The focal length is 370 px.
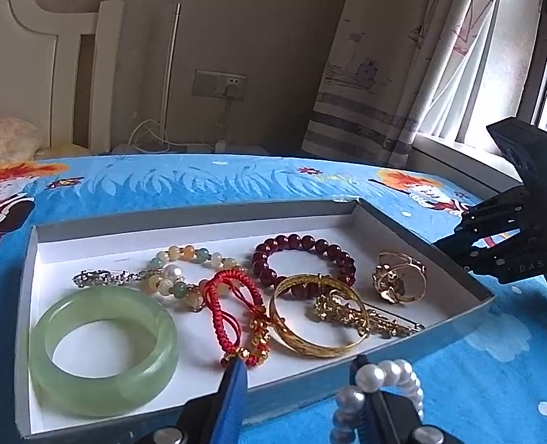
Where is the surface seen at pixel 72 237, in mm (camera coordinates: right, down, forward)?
(-144, 7, 238)

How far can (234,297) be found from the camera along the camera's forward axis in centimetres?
23.2

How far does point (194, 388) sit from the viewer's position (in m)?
0.161

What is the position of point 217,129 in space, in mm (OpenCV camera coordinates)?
(-190, -315, 1218)

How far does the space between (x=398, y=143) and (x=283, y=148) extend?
573 mm

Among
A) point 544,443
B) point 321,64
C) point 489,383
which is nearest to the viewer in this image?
point 544,443

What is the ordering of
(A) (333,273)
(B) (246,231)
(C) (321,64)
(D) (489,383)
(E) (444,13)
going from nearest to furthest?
(D) (489,383)
(A) (333,273)
(B) (246,231)
(E) (444,13)
(C) (321,64)

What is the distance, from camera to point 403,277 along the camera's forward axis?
25.4cm

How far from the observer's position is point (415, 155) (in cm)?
83.3

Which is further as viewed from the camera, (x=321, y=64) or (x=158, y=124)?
(x=321, y=64)

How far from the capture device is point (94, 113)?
3.358 ft

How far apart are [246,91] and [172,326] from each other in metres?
1.137

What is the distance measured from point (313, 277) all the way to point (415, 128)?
26.42 inches

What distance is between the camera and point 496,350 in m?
0.221

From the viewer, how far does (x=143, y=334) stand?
184 millimetres

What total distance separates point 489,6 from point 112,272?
0.939m

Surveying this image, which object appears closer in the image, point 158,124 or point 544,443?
point 544,443

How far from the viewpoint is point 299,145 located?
4.382ft

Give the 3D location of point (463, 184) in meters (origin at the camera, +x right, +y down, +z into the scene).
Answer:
(0.386, -0.089, 0.688)

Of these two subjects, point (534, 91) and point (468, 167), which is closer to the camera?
point (468, 167)

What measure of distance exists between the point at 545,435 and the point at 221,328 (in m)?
0.204

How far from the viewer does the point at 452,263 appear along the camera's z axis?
26.5 cm

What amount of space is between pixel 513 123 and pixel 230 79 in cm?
105.0
